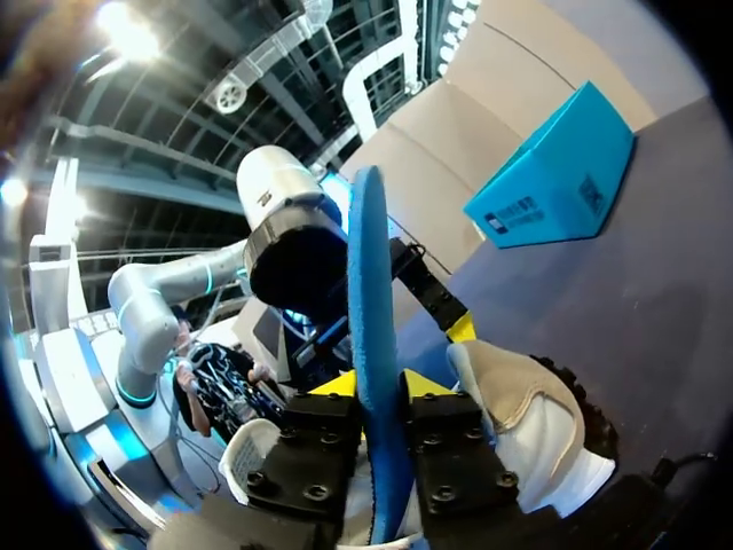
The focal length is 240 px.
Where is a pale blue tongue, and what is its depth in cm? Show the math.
Pixel: (370, 262)
Edges: (354, 357), (395, 353)
Apparent span = sqrt((395 - 354)^2 + (357 - 353)^2) = 41 px
True span: about 1.6 cm
Depth = focal length * true span / apparent span = 240 * 1.6 / 41 = 9.4 cm
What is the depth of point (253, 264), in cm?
13.0
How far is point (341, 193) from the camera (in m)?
1.776
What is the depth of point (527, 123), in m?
1.509
